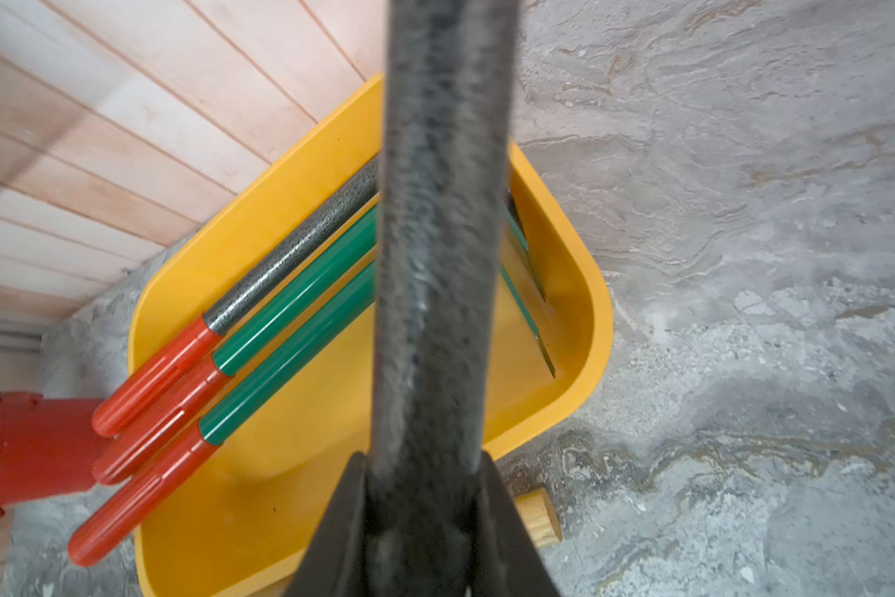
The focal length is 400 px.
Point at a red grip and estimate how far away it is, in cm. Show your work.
Position in the image: (192, 344)
Endpoints: (96, 431), (208, 327)
Size in the image = sqrt((208 - 96)^2 + (431 - 327)^2) = 153 px
Real size ≈ 11.4 cm
Depth = focal length * real size / size in the image = 400 * 11.4 / 153 = 29.8 cm
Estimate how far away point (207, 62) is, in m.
0.364
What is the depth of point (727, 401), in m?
0.211
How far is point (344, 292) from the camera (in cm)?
29.4
